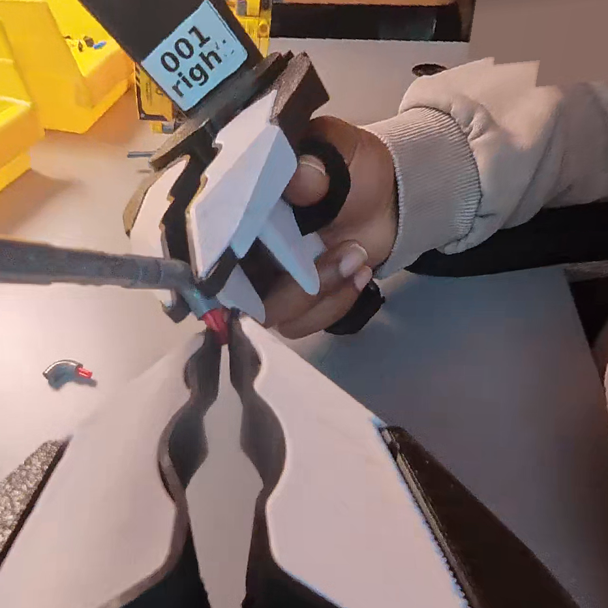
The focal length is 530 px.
Q1. Which has the larger distance to the camera, the surface at (299, 580) or the table at (457, 374)?
A1. The table at (457, 374), it's more distant.

Q2. What's the depth to the surface at (86, 596)?
A2. It's 5.9 cm away.

Q3. Could you estimate how far the surface at (527, 341) is from the camera?
A3. Roughly 31.8 cm.

Q4. The surface at (236, 598) or the surface at (602, 177): which one is farther away from the camera?
A4. The farther one is the surface at (602, 177).

Q5. I want to know how far the table at (457, 374) is from the surface at (236, 598).
A5. My estimate is 16.7 cm.

Q6. depth of the surface at (320, 85)
A6. Depth: 20.4 cm.

